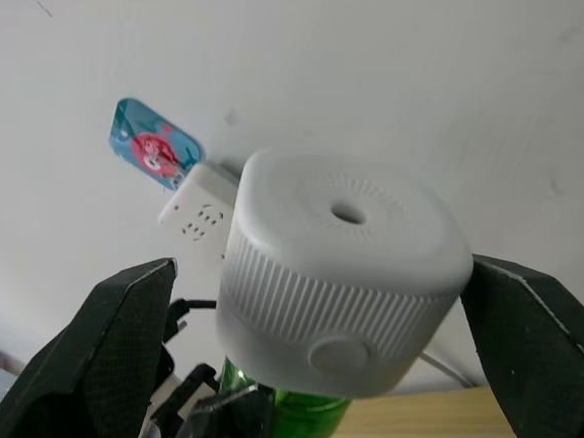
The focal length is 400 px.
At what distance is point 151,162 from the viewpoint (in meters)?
0.37

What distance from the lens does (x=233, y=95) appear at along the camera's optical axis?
0.949 feet

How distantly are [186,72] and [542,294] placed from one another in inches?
10.98

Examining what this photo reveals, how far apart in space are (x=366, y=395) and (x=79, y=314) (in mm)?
65

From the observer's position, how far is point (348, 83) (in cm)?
24.7

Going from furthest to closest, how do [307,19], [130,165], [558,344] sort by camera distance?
[130,165], [307,19], [558,344]

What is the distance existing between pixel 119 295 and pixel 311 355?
4.1 centimetres

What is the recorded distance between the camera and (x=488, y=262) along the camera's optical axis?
85 millimetres

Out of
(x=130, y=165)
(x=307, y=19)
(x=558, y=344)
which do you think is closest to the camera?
(x=558, y=344)

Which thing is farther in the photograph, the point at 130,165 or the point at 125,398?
the point at 130,165

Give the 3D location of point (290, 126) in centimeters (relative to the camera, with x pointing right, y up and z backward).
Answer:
(-0.1, 6.7, -28.7)

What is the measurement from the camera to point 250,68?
0.876ft

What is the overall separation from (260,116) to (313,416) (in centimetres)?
22.6

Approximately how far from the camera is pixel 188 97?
12.08 inches

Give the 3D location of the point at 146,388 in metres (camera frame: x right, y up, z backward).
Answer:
(-0.029, -0.034, -0.078)

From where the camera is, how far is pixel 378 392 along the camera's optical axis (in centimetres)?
9.3

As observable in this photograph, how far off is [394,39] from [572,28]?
8.2cm

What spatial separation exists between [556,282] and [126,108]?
0.34m

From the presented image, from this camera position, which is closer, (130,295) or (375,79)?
(130,295)

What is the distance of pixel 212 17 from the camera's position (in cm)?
25.3

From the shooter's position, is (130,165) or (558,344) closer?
(558,344)

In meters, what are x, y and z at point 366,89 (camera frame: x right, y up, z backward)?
(0.046, 0.079, -0.245)

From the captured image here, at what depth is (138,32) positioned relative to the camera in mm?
281
